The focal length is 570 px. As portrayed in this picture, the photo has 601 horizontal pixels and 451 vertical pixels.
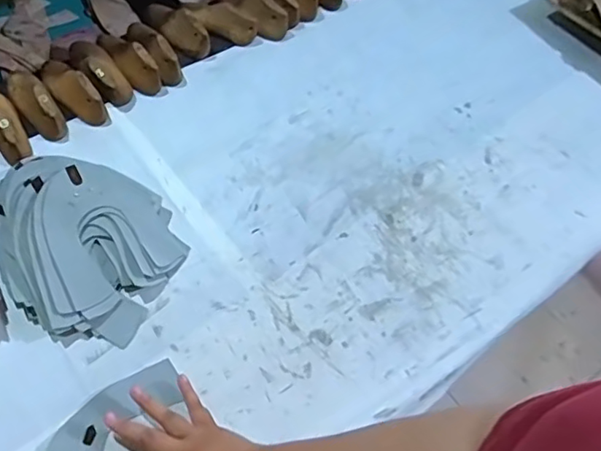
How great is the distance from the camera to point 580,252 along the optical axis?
2.802 feet

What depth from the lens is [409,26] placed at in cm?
107.2

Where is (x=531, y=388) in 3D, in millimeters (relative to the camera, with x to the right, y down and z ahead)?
(578, 420, 1667)

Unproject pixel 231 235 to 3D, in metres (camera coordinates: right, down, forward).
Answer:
(-0.095, 0.013, 0.763)

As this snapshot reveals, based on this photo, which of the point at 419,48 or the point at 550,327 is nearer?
the point at 419,48

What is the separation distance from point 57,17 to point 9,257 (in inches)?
26.42

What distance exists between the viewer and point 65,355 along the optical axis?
62.0cm

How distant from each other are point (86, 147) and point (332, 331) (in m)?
0.418

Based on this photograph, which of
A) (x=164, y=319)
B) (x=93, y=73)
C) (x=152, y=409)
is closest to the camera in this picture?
(x=152, y=409)

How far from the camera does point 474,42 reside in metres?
1.082

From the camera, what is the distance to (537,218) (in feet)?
2.906

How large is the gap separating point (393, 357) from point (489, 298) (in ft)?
0.530

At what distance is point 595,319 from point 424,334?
1.208 meters

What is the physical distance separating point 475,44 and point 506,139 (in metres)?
0.213

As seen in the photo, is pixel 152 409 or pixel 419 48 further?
pixel 419 48

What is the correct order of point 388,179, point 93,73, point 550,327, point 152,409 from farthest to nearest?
1. point 550,327
2. point 388,179
3. point 93,73
4. point 152,409

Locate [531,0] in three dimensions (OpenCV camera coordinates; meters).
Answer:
(0.413, -0.418, 1.146)

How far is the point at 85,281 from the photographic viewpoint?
64.2 centimetres

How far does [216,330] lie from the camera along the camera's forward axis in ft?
2.246

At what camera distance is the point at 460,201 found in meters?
0.876

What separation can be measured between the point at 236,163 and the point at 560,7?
27.00 inches

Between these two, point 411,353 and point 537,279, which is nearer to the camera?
point 411,353

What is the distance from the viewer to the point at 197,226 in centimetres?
75.6
